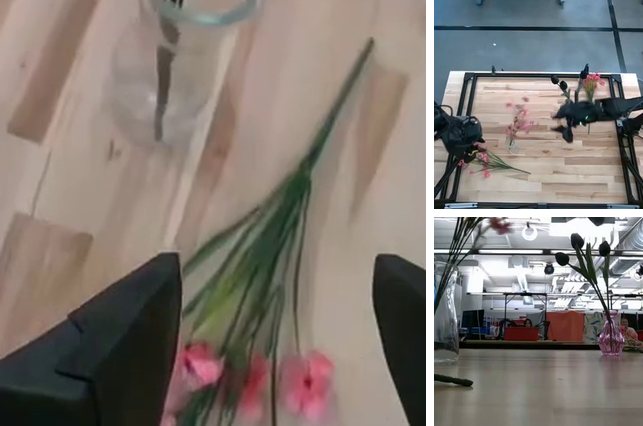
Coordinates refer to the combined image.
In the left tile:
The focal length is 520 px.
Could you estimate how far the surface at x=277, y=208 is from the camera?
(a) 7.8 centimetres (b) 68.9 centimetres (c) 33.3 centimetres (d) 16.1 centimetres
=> (c)
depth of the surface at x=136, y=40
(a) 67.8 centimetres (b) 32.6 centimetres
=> (b)
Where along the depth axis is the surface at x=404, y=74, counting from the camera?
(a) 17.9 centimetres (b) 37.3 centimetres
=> (b)
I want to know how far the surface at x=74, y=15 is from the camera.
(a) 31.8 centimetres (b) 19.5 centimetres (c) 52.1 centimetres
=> (a)
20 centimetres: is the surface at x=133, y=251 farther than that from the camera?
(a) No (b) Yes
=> (b)
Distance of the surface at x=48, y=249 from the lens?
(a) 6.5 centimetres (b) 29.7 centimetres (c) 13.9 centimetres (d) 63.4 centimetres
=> (b)
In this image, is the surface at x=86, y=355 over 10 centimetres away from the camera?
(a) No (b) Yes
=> (a)
